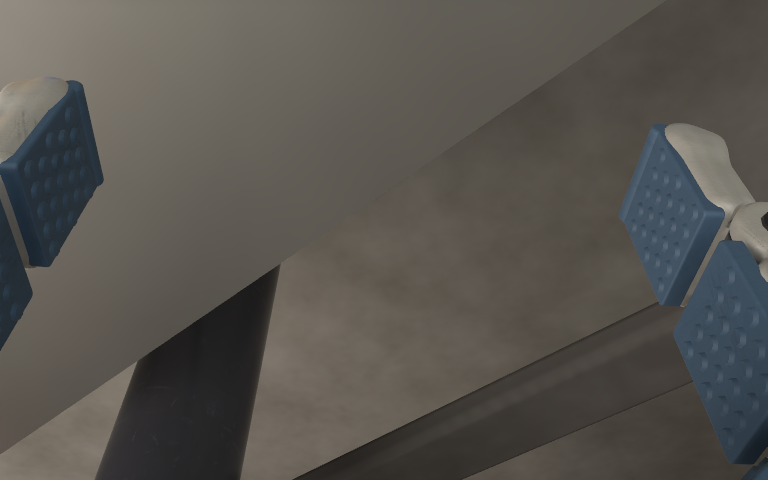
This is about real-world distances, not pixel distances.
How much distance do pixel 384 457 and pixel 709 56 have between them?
2.945ft

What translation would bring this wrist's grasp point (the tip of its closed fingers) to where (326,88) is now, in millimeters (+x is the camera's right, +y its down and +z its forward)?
(-26, -59, 218)

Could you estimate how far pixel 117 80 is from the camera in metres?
0.356

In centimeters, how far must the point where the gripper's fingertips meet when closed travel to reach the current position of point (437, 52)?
22.0

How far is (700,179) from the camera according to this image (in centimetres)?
11.9

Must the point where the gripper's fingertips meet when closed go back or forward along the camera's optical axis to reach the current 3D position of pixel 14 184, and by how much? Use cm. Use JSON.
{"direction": "back", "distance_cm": 2.9}

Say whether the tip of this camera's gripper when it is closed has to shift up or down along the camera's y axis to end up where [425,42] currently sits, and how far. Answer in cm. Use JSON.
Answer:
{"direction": "up", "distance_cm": 7.8}

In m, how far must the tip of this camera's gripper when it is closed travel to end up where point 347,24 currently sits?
0.214

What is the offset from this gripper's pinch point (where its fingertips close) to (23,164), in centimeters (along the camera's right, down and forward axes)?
(-5.4, 0.6, -2.9)

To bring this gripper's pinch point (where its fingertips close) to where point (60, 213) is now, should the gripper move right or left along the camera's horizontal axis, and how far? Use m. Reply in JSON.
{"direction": "left", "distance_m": 0.054}

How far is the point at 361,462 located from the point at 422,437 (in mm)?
71

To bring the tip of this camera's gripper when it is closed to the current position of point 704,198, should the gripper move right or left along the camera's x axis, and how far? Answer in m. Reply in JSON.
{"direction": "right", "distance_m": 0.056}

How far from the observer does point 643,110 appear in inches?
47.97

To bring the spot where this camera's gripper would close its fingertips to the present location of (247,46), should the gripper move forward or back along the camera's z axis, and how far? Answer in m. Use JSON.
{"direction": "forward", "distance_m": 0.204}

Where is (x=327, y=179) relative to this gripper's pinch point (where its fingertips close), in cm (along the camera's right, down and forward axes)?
(-2.9, -1.6, 25.5)

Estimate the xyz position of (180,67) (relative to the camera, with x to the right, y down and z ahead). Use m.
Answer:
(-0.102, -0.086, 0.351)

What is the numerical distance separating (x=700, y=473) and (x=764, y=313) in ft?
7.001

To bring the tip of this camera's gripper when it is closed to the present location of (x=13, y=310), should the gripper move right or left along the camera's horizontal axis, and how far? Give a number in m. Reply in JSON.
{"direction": "left", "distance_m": 0.055}

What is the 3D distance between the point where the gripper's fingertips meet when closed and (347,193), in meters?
0.262

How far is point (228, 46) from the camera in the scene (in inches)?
13.51
